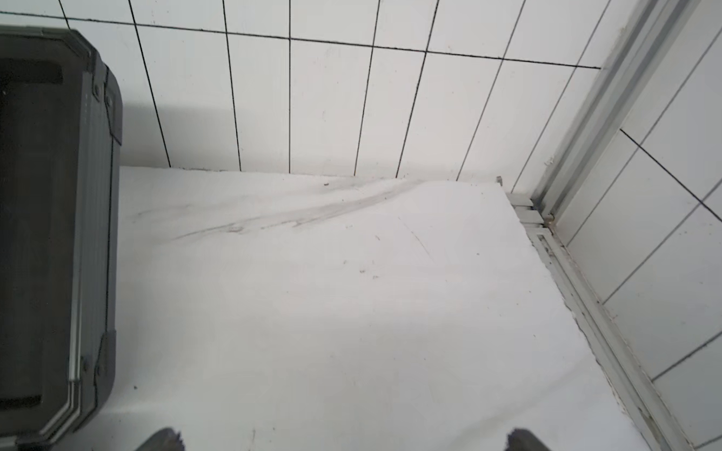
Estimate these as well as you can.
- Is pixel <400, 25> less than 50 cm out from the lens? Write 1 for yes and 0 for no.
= 1
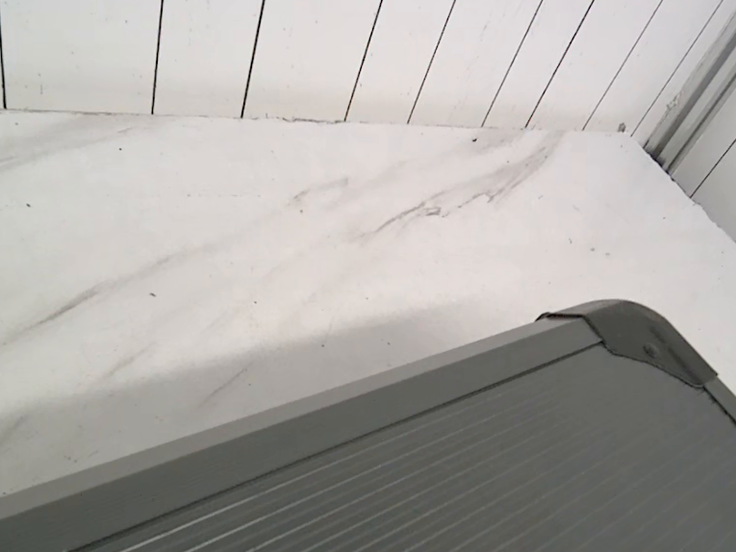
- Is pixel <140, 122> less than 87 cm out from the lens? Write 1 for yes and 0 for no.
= 1
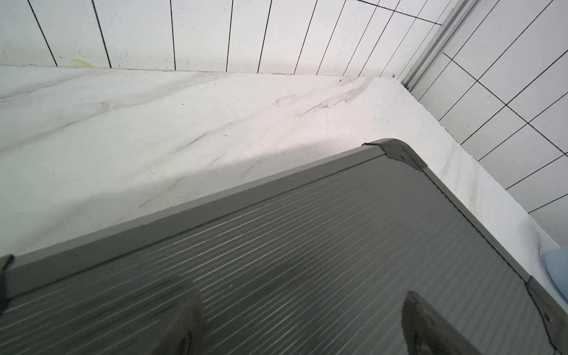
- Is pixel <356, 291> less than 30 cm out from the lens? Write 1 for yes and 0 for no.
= 1
